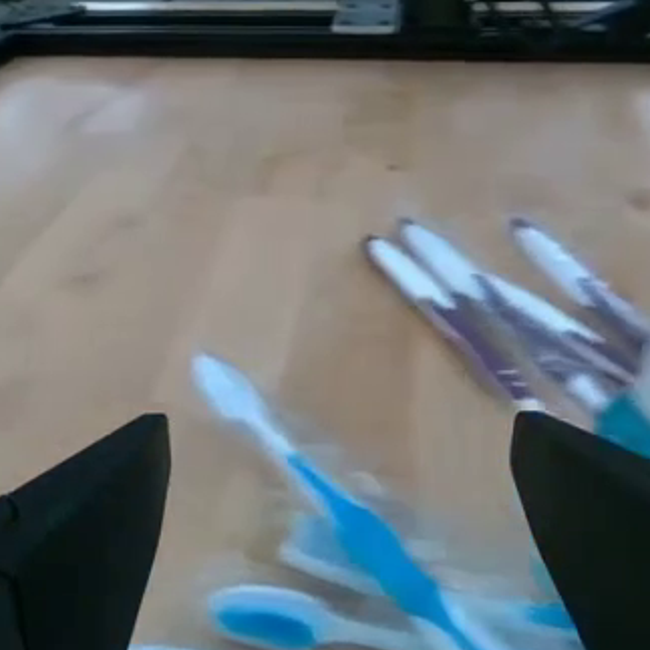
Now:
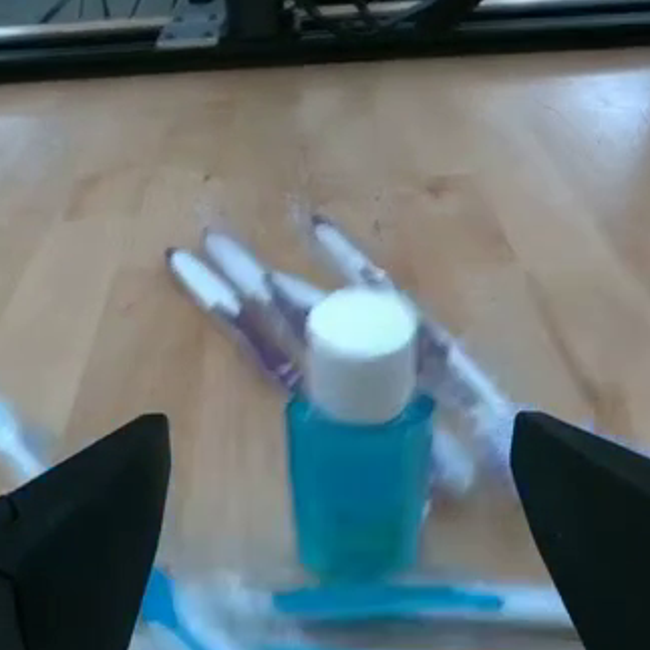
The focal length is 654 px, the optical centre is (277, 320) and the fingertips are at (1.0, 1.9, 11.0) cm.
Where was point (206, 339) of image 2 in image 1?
[415, 330]
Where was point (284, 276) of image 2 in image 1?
[493, 276]
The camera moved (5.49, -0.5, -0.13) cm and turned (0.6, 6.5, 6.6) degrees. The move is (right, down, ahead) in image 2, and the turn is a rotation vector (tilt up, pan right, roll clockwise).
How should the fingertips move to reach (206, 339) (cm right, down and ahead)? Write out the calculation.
Same point in image 1: (415, 330)
Lens distortion: small
Without the rotation = (415, 330) rotated by (-0.6, -6.5, -6.6) degrees = (340, 325)
Disparity in x = 340 - 206 = 134 px
Pixels from centre = 340 - 277 = 63 px
Depth = (focal length · move right - pixels from centre · move ahead) / disparity = (654 · 5.49 - 63 · (-0.13)) / 134 = (3590.46 - (-8.19)) / 134 = 3598.65 / 134 = 26.9 cm
Right of the camera = (x - centre x) · depth / focal length = (206 - 277) · 26.9 / 654 = -2.9 cm
Down from the camera = (y - centre y) · depth / focal length = (339 - 320) · 26.9 / 654 = 0.8 cm
Offset = (right, down, depth) - fingertips = (-2.9, 0.8, 26.9) - (1.0, 1.9, 11.0) = (-3.9, -1.1, 15.9) cm
If I closed now, would that point be between the fingertips? no
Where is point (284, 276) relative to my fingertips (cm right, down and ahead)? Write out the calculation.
Same point in image 1: (493, 276)
Lens distortion: small
Without the rotation = (493, 276) rotated by (-0.6, -6.5, -6.6) degrees = (408, 264)
Disparity in x = 408 - 284 = 124 px
Pixels from centre = 408 - 277 = 131 px
Depth = (focal length · move right - pixels from centre · move ahead) / disparity = (654 · 5.49 - 131 · (-0.13)) / 124 = (3590.46 - (-17.03)) / 124 = 3607.49 / 124 = 29.1 cm
Right of the camera = (x - centre x) · depth / focal length = (284 - 277) · 29.1 / 654 = 0.3 cm
Down from the camera = (y - centre y) · depth / focal length = (276 - 320) · 29.1 / 654 = -2.0 cm
Offset = (right, down, depth) - fingertips = (0.3, -2.0, 29.1) - (1.0, 1.9, 11.0) = (-0.7, -3.9, 18.1) cm
If I closed now, would that point be between the fingertips? no
